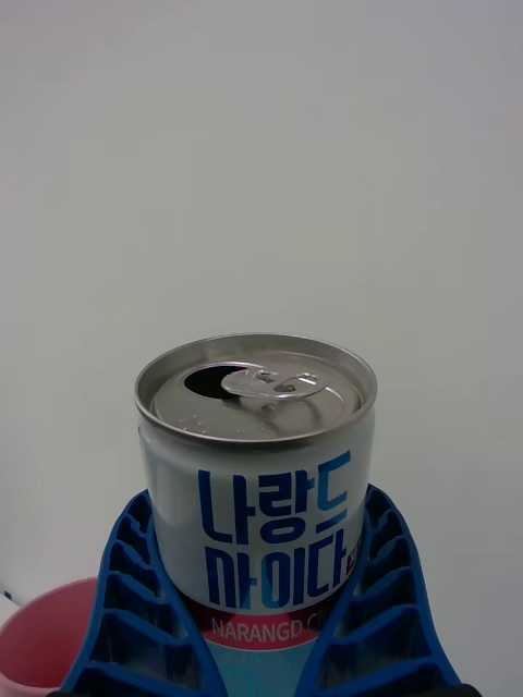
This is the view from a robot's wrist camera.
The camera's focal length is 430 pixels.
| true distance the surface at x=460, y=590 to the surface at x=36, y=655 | 428 millimetres |
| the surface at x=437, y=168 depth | 410 millimetres |
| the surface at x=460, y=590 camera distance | 417 millimetres |
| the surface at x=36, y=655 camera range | 426 millimetres |
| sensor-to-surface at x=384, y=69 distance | 423 millimetres |
